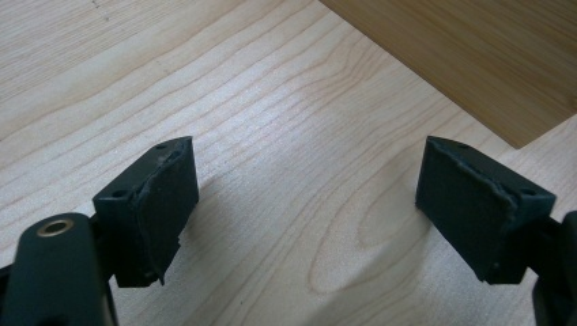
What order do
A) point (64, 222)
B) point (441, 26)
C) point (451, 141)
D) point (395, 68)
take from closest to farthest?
point (64, 222), point (451, 141), point (441, 26), point (395, 68)

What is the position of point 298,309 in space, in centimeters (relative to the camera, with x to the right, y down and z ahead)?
(0.3, 4.3, 8.7)

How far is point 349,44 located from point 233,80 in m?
0.054

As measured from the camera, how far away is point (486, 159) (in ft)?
0.238

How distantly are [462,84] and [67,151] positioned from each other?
5.85 inches

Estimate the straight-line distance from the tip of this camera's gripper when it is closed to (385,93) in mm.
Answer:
43

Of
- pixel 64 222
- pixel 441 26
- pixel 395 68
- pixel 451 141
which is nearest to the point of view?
pixel 64 222

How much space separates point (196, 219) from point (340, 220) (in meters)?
0.048

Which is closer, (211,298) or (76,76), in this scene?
(211,298)

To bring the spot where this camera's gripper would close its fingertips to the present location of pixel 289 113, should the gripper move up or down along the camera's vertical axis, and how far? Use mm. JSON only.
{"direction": "up", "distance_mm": 21}

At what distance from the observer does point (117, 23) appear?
135mm

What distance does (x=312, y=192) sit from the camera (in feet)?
0.335

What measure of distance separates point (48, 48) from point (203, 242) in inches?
4.49

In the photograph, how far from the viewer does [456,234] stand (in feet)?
0.245

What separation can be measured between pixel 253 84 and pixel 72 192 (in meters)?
0.076

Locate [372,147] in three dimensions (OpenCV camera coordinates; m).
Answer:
(0.031, -0.006, 0.109)

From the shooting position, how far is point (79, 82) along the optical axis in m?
0.121

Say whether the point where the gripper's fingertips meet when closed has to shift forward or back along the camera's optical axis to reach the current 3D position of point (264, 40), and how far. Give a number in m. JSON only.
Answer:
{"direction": "forward", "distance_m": 0.020}

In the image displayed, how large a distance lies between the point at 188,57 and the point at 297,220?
8.4 centimetres

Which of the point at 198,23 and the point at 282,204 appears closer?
the point at 282,204

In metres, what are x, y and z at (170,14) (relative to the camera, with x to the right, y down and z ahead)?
(-0.055, -0.070, 0.138)

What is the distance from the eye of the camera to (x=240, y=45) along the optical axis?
0.130 meters

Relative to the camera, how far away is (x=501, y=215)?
0.061m

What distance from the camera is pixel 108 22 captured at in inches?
5.32

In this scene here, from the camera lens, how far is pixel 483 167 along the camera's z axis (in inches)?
2.70

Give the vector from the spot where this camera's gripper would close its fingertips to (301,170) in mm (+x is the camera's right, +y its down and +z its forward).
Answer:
(-5, 1, -6)
